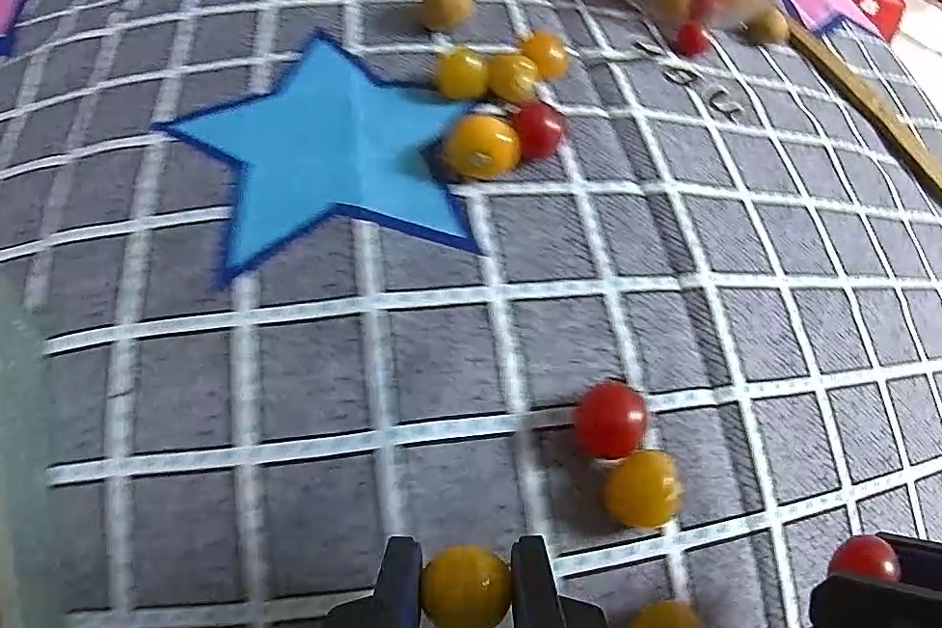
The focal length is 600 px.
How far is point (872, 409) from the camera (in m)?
0.20
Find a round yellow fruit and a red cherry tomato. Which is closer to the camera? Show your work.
Round yellow fruit: at (463, 588), depth ~ 11.0 cm
Red cherry tomato: at (613, 415), depth ~ 15.9 cm
Compare the depths: 11.0 < 15.9
Closer to the camera: round yellow fruit
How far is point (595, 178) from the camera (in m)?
0.21
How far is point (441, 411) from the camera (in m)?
0.17
